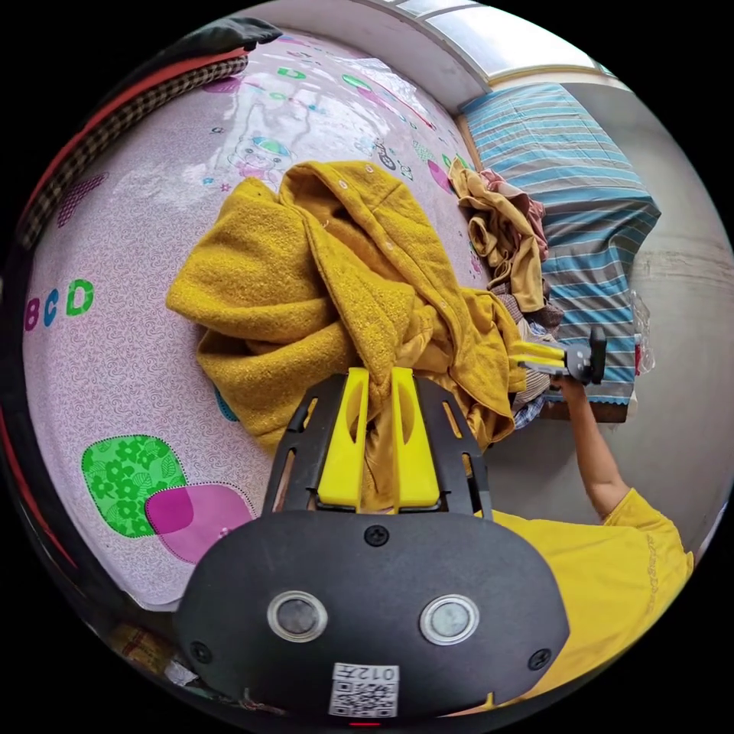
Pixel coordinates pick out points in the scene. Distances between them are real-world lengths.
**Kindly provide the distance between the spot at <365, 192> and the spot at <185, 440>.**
40 cm

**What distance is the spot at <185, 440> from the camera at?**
18 cm

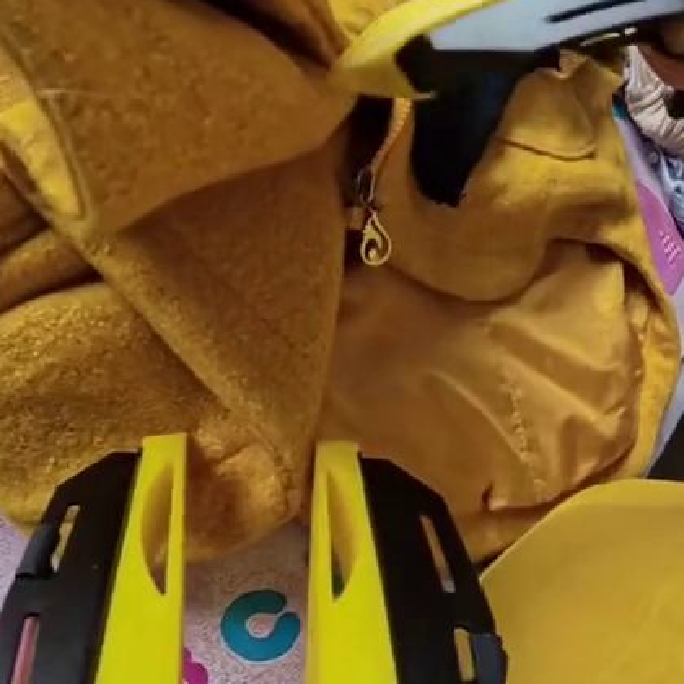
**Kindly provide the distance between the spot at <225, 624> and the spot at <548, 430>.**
24 cm

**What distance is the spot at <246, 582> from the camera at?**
23 cm

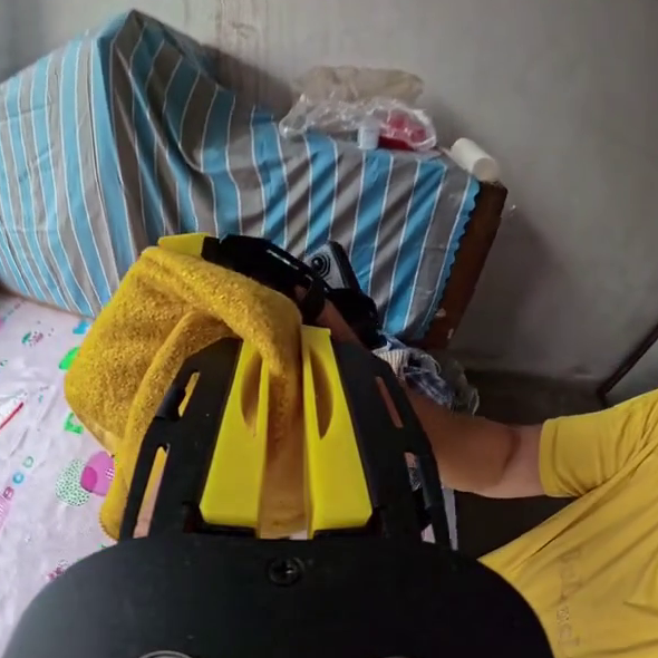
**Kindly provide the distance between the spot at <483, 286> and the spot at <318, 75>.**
142 cm

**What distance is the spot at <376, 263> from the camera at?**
97 cm

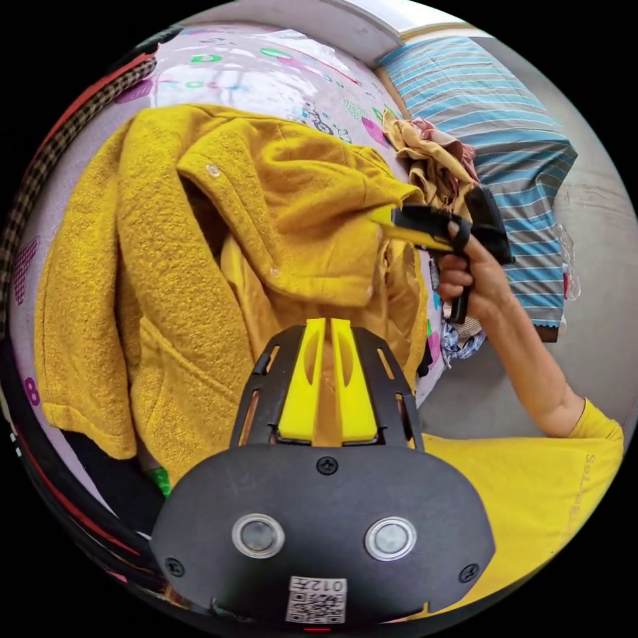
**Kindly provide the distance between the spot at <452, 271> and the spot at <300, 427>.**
23 cm

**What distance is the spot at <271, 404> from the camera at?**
7 cm

